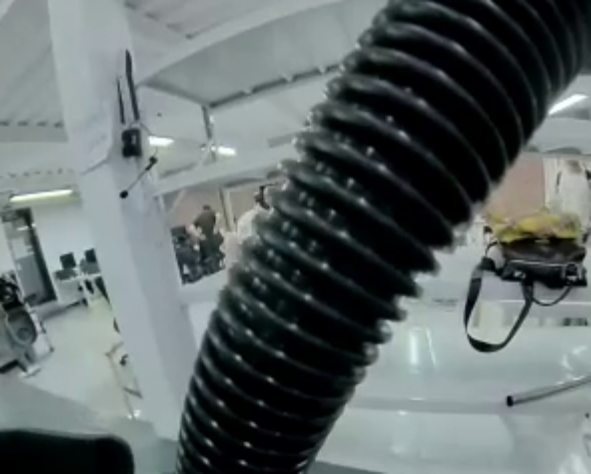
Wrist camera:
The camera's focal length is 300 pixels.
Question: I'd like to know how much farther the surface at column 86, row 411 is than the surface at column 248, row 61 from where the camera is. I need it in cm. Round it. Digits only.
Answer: 21

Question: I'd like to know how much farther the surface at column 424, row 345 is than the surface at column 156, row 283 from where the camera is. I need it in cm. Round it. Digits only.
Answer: 18

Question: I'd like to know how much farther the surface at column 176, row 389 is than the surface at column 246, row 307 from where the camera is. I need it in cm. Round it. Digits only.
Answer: 104

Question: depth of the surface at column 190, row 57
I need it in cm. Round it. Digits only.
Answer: 99

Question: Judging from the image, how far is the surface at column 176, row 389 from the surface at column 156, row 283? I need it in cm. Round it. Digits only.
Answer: 47

